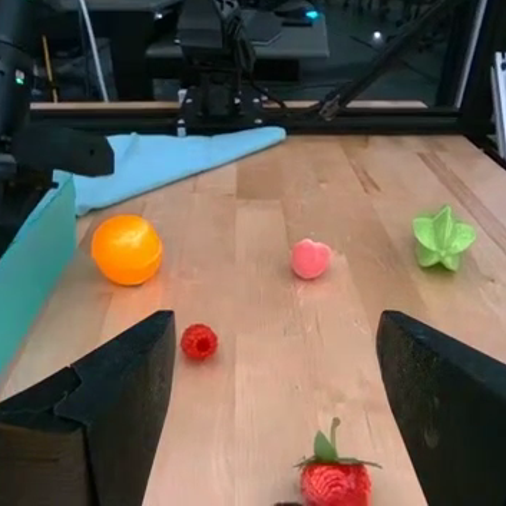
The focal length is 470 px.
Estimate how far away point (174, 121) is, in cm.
66.8
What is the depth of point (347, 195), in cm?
50.5
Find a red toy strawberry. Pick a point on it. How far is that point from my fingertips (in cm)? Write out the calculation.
Where the fingertips would meet: pixel (281, 333), depth ≈ 11.0 cm
Red toy strawberry: pixel (334, 476), depth ≈ 20.6 cm
Ahead = object depth − fingertip depth = 20.6 − 11.0 = 9.6 cm
Right of the fingertips ≈ 3.3 cm
Down from the fingertips ≈ 8.1 cm
Straight-line distance = √(ahead² + right² + down²) = √(9.6² + 3.3² + 8.1²) = 13.0 cm
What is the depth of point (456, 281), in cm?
37.4
